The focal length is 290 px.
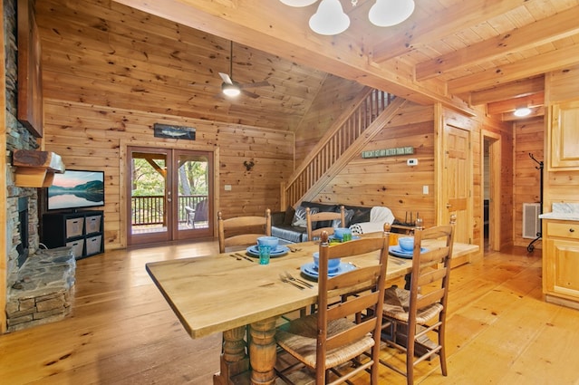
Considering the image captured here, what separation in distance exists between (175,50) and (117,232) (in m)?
3.55

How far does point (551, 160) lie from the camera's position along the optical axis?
129 inches

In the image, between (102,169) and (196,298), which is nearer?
(196,298)

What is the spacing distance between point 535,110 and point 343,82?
11.6 feet

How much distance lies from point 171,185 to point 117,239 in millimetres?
1478

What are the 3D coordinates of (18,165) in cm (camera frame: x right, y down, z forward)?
(-241, -24, 262)

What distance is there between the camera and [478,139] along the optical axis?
496cm

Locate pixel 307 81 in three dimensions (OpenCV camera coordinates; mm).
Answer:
(413, -2548, 6706)

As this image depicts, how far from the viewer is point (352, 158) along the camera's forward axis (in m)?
5.34

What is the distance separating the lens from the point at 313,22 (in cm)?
185

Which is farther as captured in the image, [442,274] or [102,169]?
[102,169]

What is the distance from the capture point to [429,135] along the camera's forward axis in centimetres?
420

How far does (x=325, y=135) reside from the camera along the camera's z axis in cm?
593

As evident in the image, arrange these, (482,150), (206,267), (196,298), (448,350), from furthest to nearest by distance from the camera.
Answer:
(482,150)
(448,350)
(206,267)
(196,298)

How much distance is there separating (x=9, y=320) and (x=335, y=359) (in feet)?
9.30

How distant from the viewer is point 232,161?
23.1 feet

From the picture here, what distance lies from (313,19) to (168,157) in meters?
5.21

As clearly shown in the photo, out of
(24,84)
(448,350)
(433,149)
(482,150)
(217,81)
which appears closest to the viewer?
(448,350)

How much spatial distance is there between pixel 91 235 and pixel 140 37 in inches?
133

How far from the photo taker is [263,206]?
7552mm

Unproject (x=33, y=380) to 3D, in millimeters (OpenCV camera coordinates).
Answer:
(-1623, 1192, 1862)

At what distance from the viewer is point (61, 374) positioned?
1.92 metres

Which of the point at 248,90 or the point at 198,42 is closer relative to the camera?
the point at 198,42
